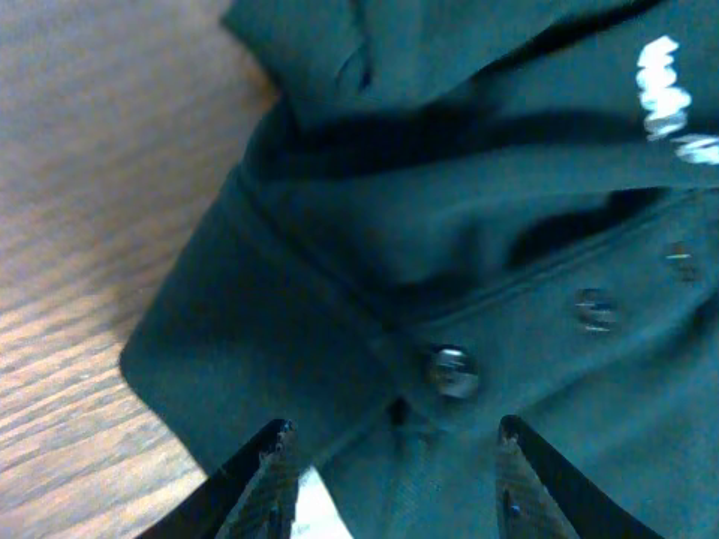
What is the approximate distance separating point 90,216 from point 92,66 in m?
0.045

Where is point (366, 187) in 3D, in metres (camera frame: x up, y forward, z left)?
(0.022, 0.131, -0.002)

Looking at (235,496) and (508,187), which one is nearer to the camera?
(235,496)

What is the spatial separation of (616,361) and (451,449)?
0.170 ft

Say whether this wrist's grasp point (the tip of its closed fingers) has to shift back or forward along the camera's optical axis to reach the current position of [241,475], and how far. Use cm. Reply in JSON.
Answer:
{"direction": "back", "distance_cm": 2.3}

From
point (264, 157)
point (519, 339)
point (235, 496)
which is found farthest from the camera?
point (264, 157)

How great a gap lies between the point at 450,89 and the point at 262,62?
0.059m

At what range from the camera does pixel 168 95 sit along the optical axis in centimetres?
15.3

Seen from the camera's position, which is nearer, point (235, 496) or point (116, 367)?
point (235, 496)

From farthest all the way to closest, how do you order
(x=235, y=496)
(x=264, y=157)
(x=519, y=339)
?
(x=264, y=157) → (x=519, y=339) → (x=235, y=496)

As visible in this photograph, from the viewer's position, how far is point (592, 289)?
4.99 inches

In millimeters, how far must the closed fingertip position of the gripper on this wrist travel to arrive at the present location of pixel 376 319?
35

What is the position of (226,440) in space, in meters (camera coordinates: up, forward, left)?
(-0.045, 0.129, 0.034)

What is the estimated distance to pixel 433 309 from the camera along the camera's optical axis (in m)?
0.123

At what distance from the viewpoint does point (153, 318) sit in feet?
0.455

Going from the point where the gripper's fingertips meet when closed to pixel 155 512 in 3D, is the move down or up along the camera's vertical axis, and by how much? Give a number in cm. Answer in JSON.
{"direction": "down", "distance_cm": 4.3}

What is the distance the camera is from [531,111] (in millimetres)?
147

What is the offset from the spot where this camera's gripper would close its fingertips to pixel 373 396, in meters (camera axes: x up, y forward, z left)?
(0.002, 0.026, 0.001)

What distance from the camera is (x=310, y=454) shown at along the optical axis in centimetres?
12.2

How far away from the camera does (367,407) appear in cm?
12.1

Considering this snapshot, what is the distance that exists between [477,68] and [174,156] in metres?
0.097

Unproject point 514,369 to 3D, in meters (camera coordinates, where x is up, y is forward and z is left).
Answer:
(-0.025, 0.118, -0.038)

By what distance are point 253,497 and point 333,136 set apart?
105 millimetres

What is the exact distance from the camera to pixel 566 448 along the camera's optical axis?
127 millimetres

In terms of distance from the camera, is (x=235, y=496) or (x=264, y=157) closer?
(x=235, y=496)

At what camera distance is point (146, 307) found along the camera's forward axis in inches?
6.06

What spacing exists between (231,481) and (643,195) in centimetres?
13.7
